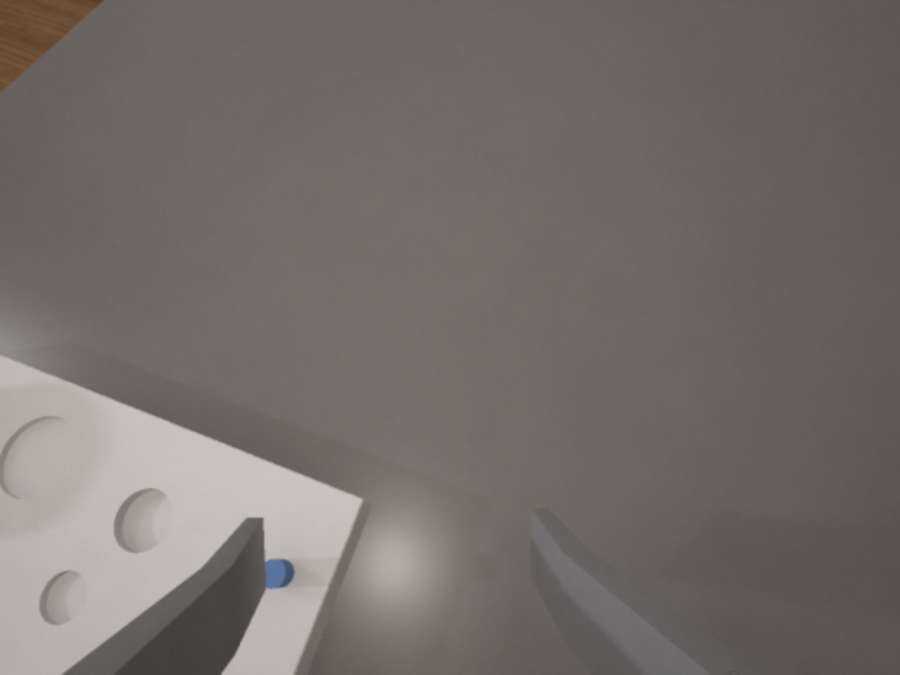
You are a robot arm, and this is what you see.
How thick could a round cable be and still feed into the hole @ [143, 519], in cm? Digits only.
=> 2
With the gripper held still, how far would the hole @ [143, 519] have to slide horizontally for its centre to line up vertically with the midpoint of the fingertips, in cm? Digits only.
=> 10
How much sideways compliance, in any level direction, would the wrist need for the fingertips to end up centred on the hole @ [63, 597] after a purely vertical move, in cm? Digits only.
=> 12
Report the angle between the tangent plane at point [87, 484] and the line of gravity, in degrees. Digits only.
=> 90
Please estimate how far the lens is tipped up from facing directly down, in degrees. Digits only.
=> 24
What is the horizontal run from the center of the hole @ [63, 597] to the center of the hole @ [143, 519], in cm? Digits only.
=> 3
